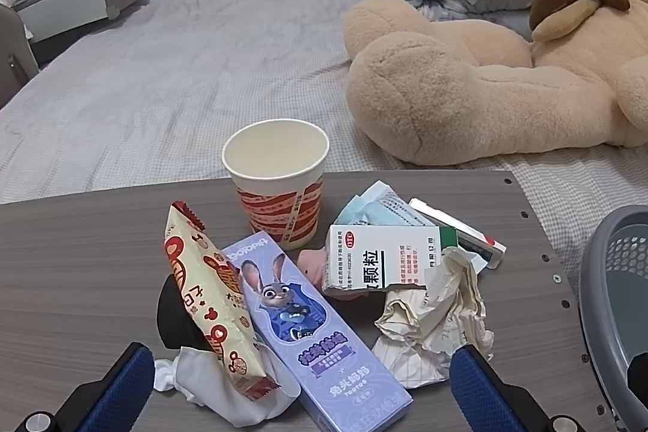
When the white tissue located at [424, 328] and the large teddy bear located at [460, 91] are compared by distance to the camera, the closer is the white tissue.
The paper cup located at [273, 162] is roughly 6.1 cm across.
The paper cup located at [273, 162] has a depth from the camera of 26.8 cm.
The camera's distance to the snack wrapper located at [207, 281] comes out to 18.6 cm.
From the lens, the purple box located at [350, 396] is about 17.8 cm away.
